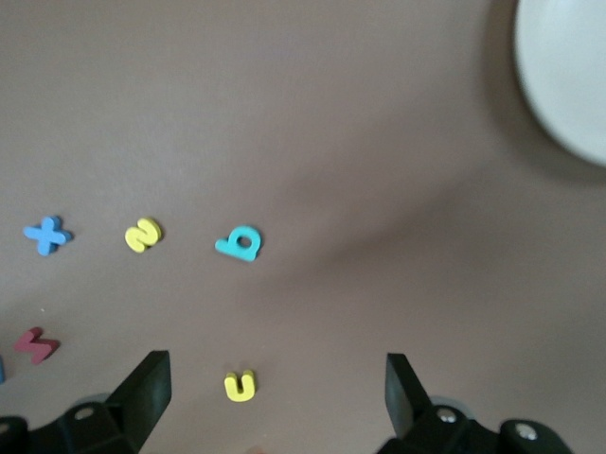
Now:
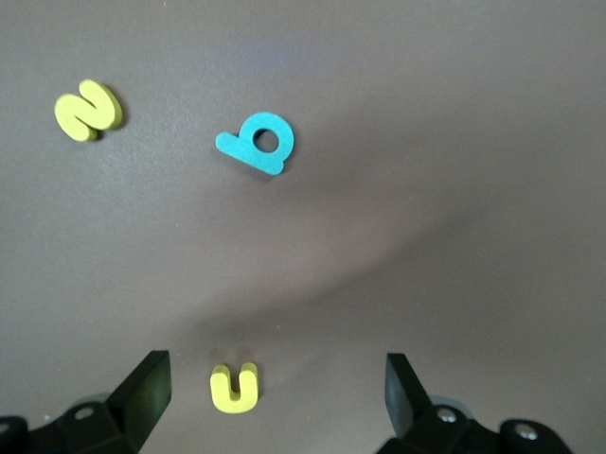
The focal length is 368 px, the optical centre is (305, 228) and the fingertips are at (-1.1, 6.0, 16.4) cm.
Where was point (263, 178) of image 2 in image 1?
[244, 263]
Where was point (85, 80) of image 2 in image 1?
[141, 219]
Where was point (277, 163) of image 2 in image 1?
[252, 254]
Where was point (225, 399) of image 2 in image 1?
[234, 393]
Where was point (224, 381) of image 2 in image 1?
[233, 382]
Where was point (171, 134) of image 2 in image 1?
[190, 243]
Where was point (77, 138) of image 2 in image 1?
[137, 250]
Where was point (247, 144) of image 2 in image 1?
[233, 245]
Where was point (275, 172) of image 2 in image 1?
[250, 259]
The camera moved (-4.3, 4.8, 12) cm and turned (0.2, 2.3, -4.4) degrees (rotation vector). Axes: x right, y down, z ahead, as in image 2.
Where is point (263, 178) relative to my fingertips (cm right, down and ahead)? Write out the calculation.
Match in image 1: (244, 263)
Lens distortion: small
Without the rotation = (244, 263) rotated by (-0.2, -2.3, 4.4) degrees = (226, 259)
Disparity in y = 259 - 178 = 81 px
Pixels from centre = 259 - 228 = 31 px
Depth = (focal length * move down - pixels from centre * move ahead) / disparity = (368 * 4.8 - 31 * 12) / 81 = (1766.4 - 372) / 81 = 1394.4 / 81 = 17.2 cm
Right of the camera = (x - centre x) * depth / focal length = (263 - 305) * 17.2 / 368 = -2.0 cm
Down from the camera = (y - centre y) * depth / focal length = (178 - 228) * 17.2 / 368 = -2.3 cm
Offset = (right, down, depth) - fingertips = (-2.0, -2.3, 17.2) - (-1.1, 6.0, 16.4) = (-0.9, -8.3, 0.8) cm
Between the fingers? no
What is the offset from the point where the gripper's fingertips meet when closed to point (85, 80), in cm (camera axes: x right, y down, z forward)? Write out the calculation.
Match in image 1: (141, 219)
Lens distortion: small
Without the rotation = (141, 219) rotated by (-0.2, -2.3, 4.4) degrees = (124, 207)
Disparity in y = 207 - 80 = 127 px
Pixels from centre = 207 - 228 = -21 px
Depth = (focal length * move down - pixels from centre * move ahead) / disparity = (368 * 4.8 - (-21) * 12) / 127 = (1766.4 - (-252)) / 127 = 2018.4 / 127 = 15.9 cm
Right of the camera = (x - centre x) * depth / focal length = (85 - 305) * 15.9 / 368 = -9.5 cm
Down from the camera = (y - centre y) * depth / focal length = (80 - 228) * 15.9 / 368 = -6.4 cm
Offset = (right, down, depth) - fingertips = (-9.5, -6.4, 15.9) - (-1.1, 6.0, 16.4) = (-8.4, -12.4, -0.5) cm
Between the fingers? no
